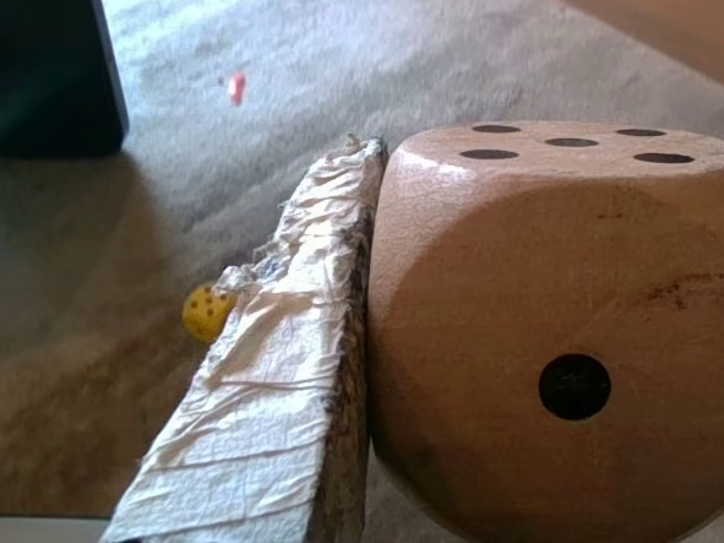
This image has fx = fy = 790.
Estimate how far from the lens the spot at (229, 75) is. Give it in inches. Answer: 50.3 in.
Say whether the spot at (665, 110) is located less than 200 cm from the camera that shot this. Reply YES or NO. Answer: YES.
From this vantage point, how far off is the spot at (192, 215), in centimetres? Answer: 107.9 cm.
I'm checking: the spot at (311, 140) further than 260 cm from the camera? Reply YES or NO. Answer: NO.
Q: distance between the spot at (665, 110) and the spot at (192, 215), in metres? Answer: 0.685 m.
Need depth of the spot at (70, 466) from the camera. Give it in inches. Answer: 34.4 in.
